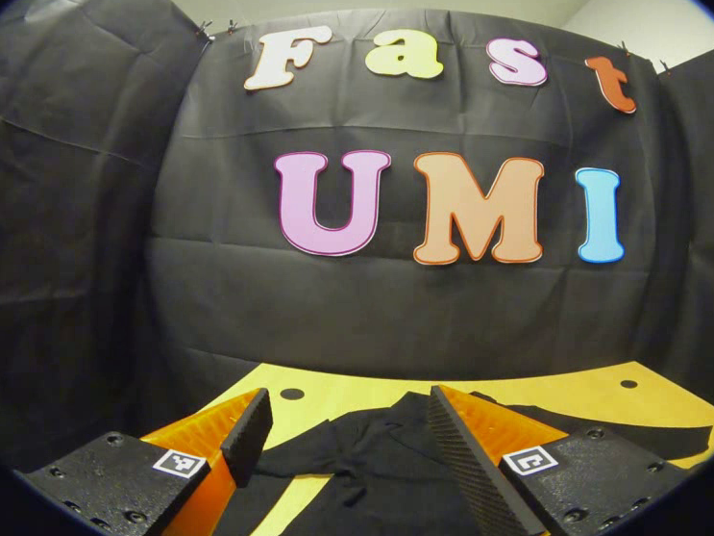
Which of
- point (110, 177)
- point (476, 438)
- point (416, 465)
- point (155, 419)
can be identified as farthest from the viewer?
point (155, 419)

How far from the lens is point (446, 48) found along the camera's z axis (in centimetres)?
64.5

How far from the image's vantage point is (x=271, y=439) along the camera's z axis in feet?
1.336

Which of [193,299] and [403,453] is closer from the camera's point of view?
[403,453]

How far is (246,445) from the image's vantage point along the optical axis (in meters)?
0.095

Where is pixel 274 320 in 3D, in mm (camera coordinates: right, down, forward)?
(-210, 156, 749)

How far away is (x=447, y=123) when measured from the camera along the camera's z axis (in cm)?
67.5

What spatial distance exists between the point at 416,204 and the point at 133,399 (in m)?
1.011

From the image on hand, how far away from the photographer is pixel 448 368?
2.342ft

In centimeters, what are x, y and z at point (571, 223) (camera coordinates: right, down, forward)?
(56.4, -11.8, 64.8)

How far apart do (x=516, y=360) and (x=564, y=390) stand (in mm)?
172

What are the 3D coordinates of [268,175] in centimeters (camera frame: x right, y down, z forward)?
(-23.7, -27.8, 75.5)

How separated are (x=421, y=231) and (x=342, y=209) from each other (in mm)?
201

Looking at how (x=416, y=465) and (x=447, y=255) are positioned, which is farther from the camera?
(x=447, y=255)

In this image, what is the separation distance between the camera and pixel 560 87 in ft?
1.978

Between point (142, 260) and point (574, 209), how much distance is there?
1.241 meters

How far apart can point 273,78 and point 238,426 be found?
1016 millimetres

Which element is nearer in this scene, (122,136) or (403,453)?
(403,453)

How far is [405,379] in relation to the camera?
72.6 cm

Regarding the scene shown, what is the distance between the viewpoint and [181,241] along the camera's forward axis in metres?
0.763

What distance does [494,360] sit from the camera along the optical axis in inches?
27.61

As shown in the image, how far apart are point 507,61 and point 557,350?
959mm

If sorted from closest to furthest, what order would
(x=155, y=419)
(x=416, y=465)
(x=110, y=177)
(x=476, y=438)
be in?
(x=476, y=438), (x=416, y=465), (x=110, y=177), (x=155, y=419)
